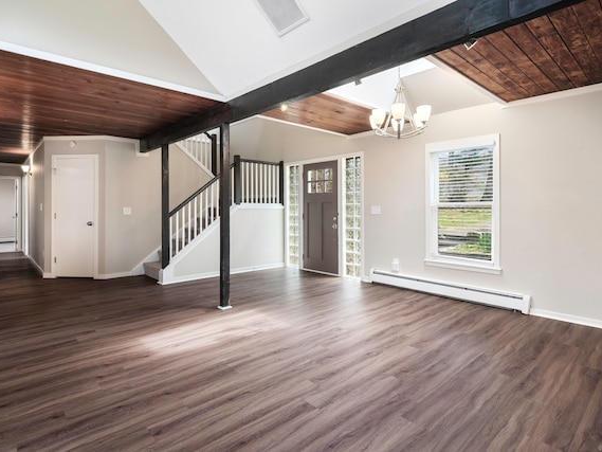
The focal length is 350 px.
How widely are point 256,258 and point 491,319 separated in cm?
434

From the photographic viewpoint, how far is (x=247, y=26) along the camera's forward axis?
3295 millimetres

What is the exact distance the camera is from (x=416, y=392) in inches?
90.4

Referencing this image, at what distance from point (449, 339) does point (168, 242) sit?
4.52m

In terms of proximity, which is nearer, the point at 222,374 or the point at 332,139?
the point at 222,374

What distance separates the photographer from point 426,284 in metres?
4.84

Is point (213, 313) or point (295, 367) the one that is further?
point (213, 313)

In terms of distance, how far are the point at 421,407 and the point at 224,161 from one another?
335cm

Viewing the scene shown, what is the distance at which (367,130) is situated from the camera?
5592 mm

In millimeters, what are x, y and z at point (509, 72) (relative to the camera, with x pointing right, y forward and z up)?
(1937, 3167, 1425)

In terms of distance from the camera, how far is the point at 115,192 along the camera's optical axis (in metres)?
6.40

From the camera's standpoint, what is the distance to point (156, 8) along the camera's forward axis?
366cm

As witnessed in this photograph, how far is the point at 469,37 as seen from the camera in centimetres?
200

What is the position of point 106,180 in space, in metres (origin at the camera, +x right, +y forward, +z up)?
(-3.41, 6.30, 0.80)

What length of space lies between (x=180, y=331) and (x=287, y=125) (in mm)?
4876

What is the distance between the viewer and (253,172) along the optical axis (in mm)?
6928

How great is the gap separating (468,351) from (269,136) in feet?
19.8

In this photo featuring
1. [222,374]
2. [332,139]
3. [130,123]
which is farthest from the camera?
[332,139]

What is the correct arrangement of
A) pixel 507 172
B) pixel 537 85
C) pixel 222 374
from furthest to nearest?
pixel 507 172 > pixel 537 85 > pixel 222 374

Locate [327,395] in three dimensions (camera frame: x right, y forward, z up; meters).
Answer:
(0.18, 2.28, -1.10)

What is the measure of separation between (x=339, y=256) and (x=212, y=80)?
357 centimetres

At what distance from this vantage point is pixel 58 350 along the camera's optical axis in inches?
121

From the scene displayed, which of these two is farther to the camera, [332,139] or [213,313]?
[332,139]
